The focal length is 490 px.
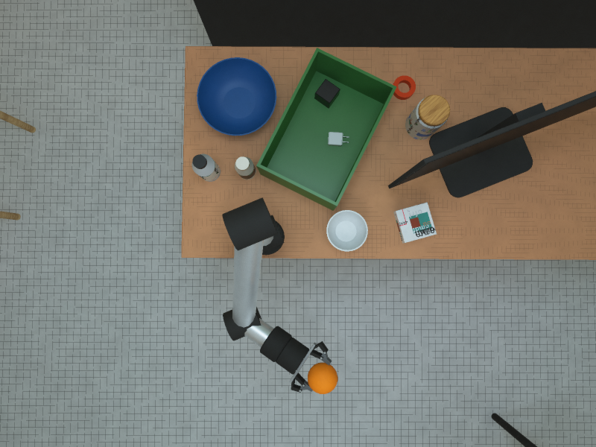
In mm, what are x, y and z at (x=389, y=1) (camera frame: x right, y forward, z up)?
(255, 1361, 618)

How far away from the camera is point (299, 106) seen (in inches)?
47.57

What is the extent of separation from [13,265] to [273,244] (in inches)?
60.39

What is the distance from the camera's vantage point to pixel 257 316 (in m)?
1.097

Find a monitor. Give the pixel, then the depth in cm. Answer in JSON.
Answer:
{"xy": [494, 159], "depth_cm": 119.3}

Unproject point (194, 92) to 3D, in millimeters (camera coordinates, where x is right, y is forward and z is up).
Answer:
(-256, 1213, 327)

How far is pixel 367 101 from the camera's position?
47.59 inches

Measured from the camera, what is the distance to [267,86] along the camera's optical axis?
1186 mm

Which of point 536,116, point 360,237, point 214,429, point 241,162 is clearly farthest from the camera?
point 214,429

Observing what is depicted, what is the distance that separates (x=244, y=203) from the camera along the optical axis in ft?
3.926

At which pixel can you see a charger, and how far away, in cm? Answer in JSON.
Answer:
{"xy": [336, 138], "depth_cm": 118.7}

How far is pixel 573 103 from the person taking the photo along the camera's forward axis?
2.671 feet

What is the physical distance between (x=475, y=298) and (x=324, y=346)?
120.7cm

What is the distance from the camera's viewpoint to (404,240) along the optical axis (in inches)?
45.83

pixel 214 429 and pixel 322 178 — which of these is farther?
pixel 214 429

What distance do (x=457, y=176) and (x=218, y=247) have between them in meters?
0.609

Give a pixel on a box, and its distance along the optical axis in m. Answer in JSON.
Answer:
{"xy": [415, 223], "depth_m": 1.167}

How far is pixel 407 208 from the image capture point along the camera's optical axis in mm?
1169

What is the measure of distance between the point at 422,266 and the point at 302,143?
1078mm

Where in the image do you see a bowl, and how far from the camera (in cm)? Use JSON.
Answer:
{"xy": [347, 230], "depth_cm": 118.9}

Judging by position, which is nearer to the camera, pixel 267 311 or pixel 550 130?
pixel 550 130
